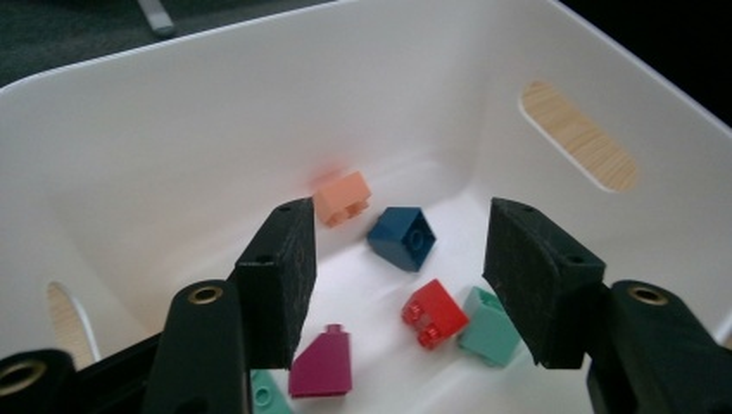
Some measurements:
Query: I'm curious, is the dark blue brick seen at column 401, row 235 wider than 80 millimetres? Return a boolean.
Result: False
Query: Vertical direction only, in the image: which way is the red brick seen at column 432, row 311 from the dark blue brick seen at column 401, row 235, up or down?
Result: Down.
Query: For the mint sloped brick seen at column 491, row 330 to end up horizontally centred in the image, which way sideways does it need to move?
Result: Left.
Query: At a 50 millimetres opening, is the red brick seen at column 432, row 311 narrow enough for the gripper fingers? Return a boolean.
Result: True
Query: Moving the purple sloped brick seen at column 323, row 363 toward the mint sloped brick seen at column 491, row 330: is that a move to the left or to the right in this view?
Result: Right.
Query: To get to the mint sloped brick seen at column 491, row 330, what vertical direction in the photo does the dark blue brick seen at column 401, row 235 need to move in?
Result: Down.
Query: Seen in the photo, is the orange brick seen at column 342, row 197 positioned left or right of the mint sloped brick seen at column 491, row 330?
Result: Left.
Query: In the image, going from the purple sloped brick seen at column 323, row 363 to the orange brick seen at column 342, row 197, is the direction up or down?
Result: Up.
